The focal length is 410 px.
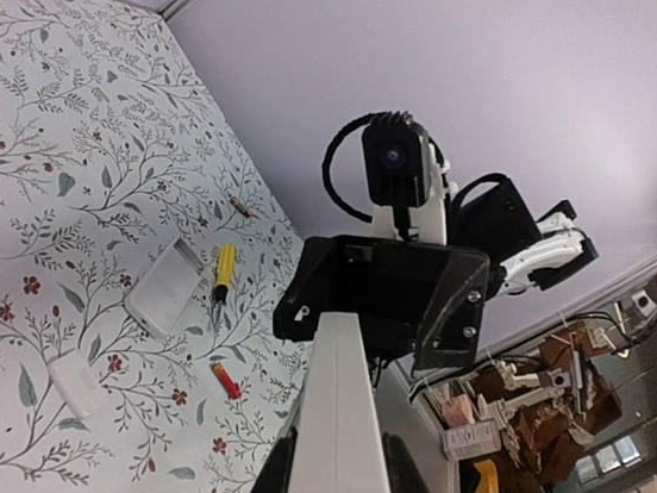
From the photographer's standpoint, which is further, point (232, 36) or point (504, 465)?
point (504, 465)

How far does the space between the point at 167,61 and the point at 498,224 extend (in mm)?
633

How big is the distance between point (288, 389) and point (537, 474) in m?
4.21

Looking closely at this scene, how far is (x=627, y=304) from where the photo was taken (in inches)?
28.39

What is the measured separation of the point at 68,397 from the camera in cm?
24.5

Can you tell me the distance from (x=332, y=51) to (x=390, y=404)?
0.70m

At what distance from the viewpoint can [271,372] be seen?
1.625ft

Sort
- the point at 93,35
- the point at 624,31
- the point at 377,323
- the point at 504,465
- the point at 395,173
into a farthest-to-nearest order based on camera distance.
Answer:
1. the point at 504,465
2. the point at 624,31
3. the point at 93,35
4. the point at 377,323
5. the point at 395,173

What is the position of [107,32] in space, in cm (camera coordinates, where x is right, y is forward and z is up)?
(-34.4, 50.9, 33.1)

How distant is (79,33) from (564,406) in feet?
14.92

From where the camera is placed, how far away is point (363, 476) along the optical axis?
6.9 cm

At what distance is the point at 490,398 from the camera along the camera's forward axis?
1.38 meters

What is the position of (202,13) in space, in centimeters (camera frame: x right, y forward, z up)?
(-27.4, 75.6, 50.4)

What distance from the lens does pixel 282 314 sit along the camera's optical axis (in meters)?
0.19

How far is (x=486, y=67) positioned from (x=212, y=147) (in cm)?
51.8

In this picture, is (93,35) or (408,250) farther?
(93,35)

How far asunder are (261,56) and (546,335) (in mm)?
842

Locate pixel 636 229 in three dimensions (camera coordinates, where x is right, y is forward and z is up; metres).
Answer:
(0.643, 0.683, 0.037)

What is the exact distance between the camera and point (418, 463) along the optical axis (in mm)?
720

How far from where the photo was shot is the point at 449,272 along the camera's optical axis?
0.680 feet

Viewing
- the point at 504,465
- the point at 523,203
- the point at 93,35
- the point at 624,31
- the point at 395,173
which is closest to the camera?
the point at 395,173

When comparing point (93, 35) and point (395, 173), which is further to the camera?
point (93, 35)

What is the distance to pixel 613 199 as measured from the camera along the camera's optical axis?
0.68 metres
